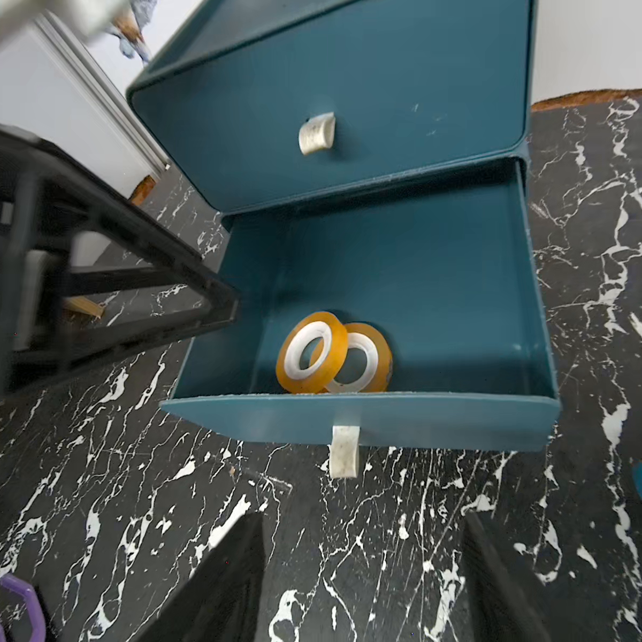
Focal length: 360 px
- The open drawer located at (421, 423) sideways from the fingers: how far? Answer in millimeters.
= 24 to the right
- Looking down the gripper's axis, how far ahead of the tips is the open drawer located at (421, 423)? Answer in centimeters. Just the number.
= 6.2
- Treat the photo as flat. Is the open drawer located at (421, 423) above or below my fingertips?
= above
